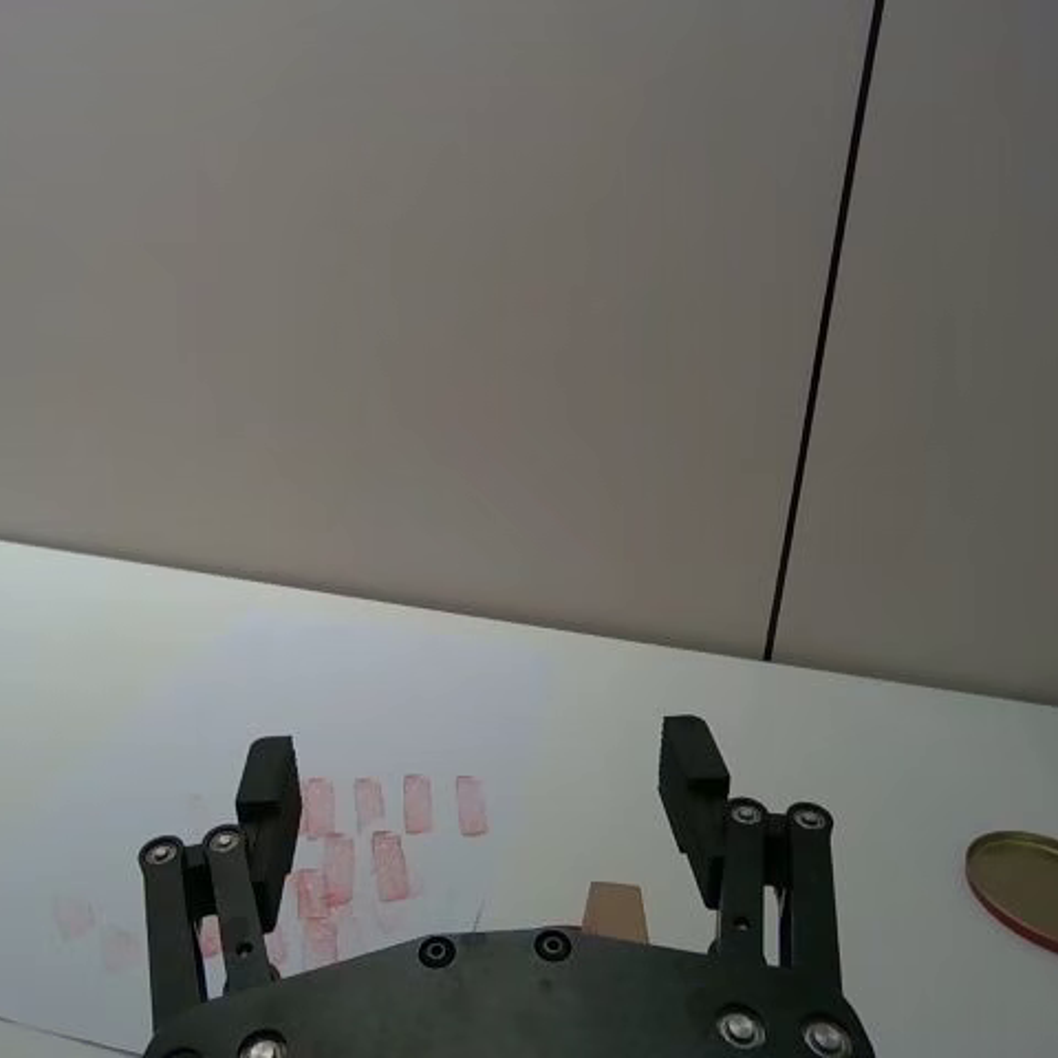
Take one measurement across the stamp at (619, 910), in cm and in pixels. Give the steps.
True size ≈ 2.1 cm
Endpoints: (585, 905), (643, 915)
Size in the image = √((643 − 585)² + (915 − 905)²) = 59 px
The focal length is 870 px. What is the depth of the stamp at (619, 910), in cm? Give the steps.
Depth = focal length × true size / size in the image = 870 × 2.1 / 59 = 31.0 cm
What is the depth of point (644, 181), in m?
0.43
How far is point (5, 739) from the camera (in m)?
0.44
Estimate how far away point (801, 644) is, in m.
0.51
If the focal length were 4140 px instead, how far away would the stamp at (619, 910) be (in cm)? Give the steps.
Depth = focal length × true size / size in the image = 4140 × 2.1 / 59 = 147.4 cm
